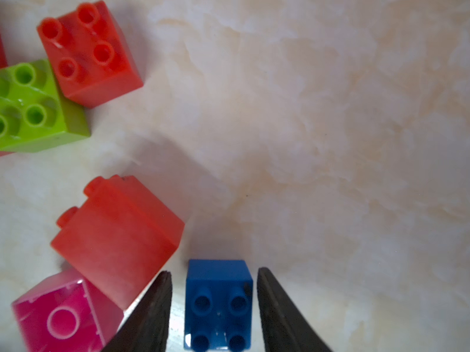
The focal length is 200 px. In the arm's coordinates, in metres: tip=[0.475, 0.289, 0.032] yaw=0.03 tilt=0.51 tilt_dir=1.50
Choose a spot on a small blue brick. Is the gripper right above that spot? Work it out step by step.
Small blue brick: at (218, 302)
Going straight down, the gripper lands at: (215, 281)
Offset right in the picture ≈ 0.002 m
Offset up in the picture ≈ -0.006 m
Picture right, in the arm's axes = (cos(yaw), sin(yaw)) = (cos(0.03), sin(0.03)) = (1.000, 0.030)
Picture up, in the arm's axes = (-sin(yaw), cos(yaw)) = (-0.030, 1.000)
Move = offset right * picture right + offset up * picture up = 0.002 * (1.000, 0.030) + (-0.006) * (-0.030, 1.000) = (0.002, -0.006) m
Target = tip + move = (0.475, 0.289) + (0.002, -0.006) = (0.477, 0.283) m
Length of the move = sqrt(0.002^2 + (-0.006)^2) = 0.006 m
Lined up (within 0.02 m)? 0.006 < 0.02, so yes
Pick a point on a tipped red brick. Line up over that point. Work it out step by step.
Tipped red brick: at (119, 238)
Going straight down, the gripper lands at: (215, 281)
Offset right in the picture ≈ -0.039 m
Offset up in the picture ≈ 0.024 m
Picture right, in the arm's axes = (cos(yaw), sin(yaw)) = (cos(0.03), sin(0.03)) = (1.000, 0.030)
Picture up, in the arm's axes = (-sin(yaw), cos(yaw)) = (-0.030, 1.000)
Move = offset right * picture right + offset up * picture up = -0.039 * (1.000, 0.030) + 0.024 * (-0.030, 1.000) = (-0.040, 0.023) m
Target = tip + move = (0.475, 0.289) + (-0.040, 0.023) = (0.435, 0.312) m
Length of the move = sqrt((-0.040)^2 + 0.023^2) = 0.046 m
Lined up before moving (within 0.02 m)? 0.046 >= 0.02, so no
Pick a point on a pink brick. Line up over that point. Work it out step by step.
Pink brick: at (61, 316)
Going straight down, the gripper lands at: (215, 281)
Offset right in the picture ≈ -0.069 m
Offset up in the picture ≈ -0.013 m
Picture right, in the arm's axes = (cos(yaw), sin(yaw)) = (cos(0.03), sin(0.03)) = (1.000, 0.030)
Picture up, in the arm's axes = (-sin(yaw), cos(yaw)) = (-0.030, 1.000)
Move = offset right * picture right + offset up * picture up = -0.069 * (1.000, 0.030) + (-0.013) * (-0.030, 1.000) = (-0.069, -0.015) m
Target = tip + move = (0.475, 0.289) + (-0.069, -0.015) = (0.406, 0.274) m
Length of the move = sqrt((-0.069)^2 + (-0.015)^2) = 0.071 m
Lined up before moving (within 0.02 m)? 0.071 >= 0.02, so no
